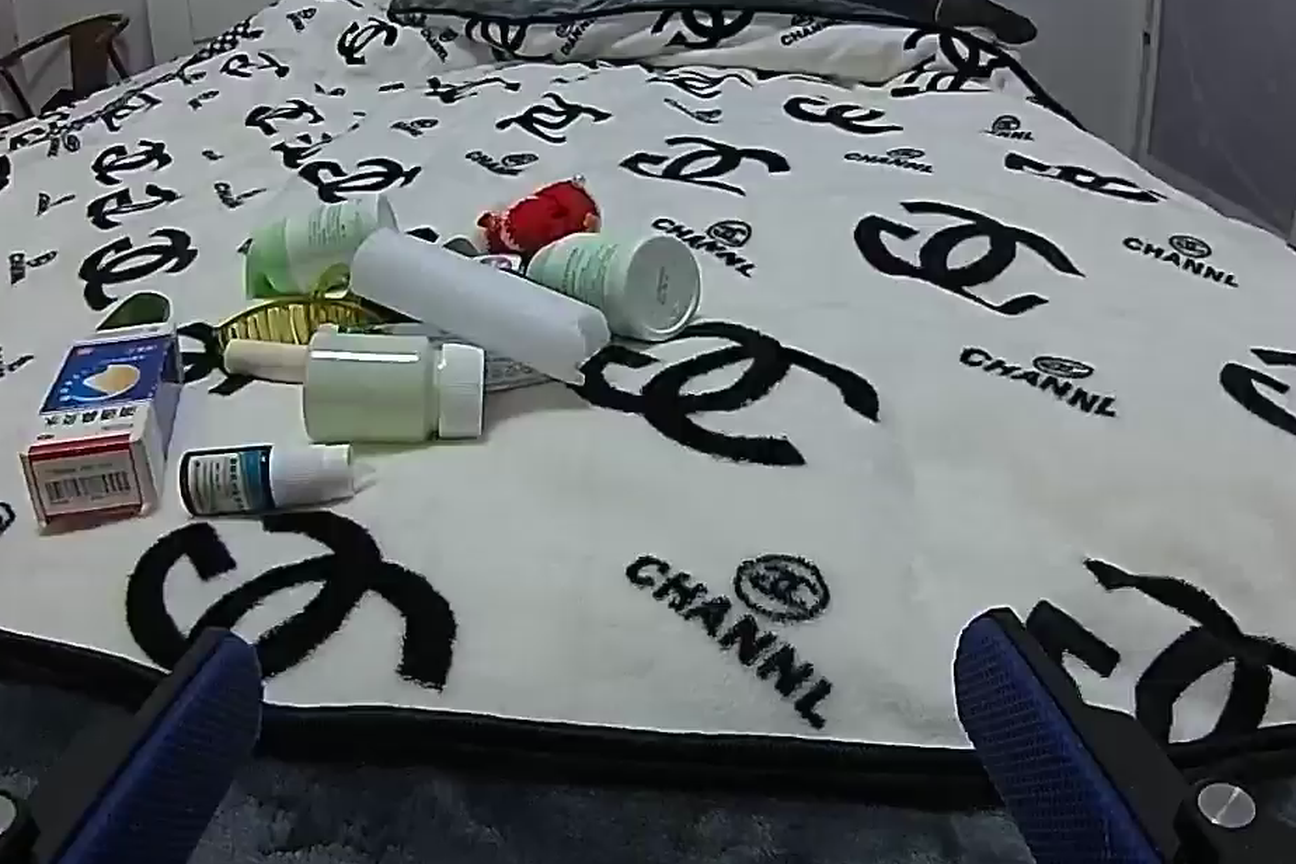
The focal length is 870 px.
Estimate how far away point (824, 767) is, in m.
0.189
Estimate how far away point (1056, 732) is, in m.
0.081
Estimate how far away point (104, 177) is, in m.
0.777
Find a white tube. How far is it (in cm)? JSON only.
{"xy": [495, 309], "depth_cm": 32.5}
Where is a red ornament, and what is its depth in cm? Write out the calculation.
Position in the image: (565, 206)
Opposite edges: (484, 242), (591, 199)
Span in the image = sqrt((591 - 484)**2 + (242 - 199)**2) = 115 px
Physical span ~ 6.1 cm
Depth = focal length * physical span / span in the image = 870 * 6.1 / 115 = 46.1 cm
